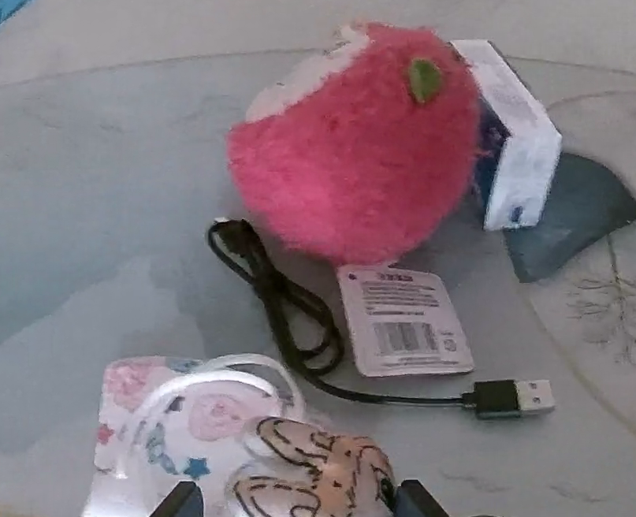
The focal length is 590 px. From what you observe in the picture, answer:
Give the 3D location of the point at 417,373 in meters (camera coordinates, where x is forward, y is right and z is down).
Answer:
(0.194, 0.034, 0.038)

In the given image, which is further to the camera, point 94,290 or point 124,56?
point 124,56

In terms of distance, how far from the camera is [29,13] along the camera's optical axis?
0.466 meters

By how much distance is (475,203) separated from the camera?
0.252 meters

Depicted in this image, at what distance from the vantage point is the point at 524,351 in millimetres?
205

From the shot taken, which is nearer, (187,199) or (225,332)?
(225,332)

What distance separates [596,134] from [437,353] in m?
0.170

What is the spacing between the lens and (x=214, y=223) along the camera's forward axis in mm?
245

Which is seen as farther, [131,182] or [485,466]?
[131,182]

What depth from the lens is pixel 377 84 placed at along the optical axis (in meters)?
0.182

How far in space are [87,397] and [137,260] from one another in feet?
0.221

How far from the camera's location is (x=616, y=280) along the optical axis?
0.730 ft

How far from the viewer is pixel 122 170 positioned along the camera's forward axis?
29.1 centimetres

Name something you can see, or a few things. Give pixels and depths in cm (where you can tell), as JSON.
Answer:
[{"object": "pink plush ball", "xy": [352, 145], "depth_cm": 18.3}, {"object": "small white box", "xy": [514, 129], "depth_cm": 20.8}, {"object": "printed fabric pouch", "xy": [305, 500]}, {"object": "black USB cable", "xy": [305, 334]}, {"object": "pale table", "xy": [162, 90], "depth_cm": 33.7}]

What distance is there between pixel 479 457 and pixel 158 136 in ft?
0.751

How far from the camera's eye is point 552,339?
207mm

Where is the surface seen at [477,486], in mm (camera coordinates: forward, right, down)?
(174, 52, 72)

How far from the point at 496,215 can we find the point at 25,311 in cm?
20.7
